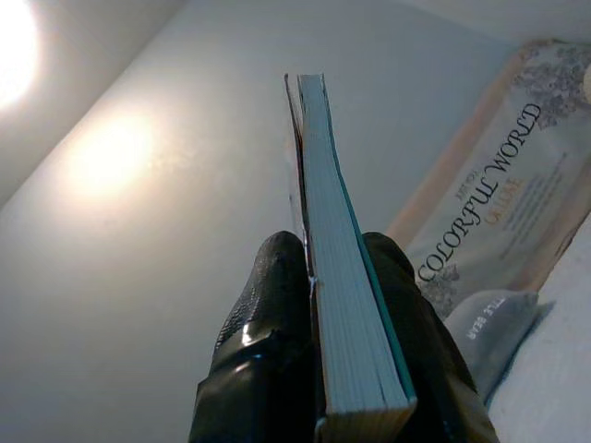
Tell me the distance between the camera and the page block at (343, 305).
Roughly 6.3 centimetres from the viewpoint.
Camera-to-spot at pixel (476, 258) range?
It's 101.0 centimetres away.
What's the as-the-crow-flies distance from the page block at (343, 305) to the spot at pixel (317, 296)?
Looks like 0.5 centimetres.
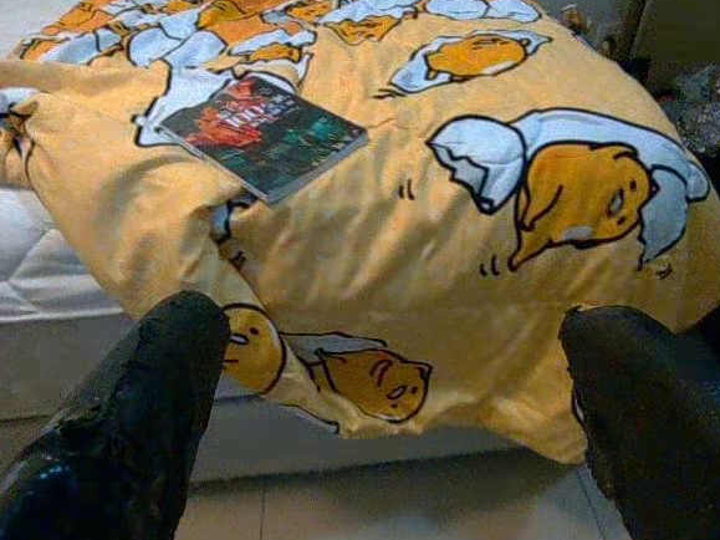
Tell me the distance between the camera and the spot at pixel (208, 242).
Roughly 48.5 centimetres from the viewpoint.
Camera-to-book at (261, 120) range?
It's 56.5 centimetres away.
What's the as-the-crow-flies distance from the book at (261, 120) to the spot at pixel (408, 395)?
Looks like 37.9 centimetres.
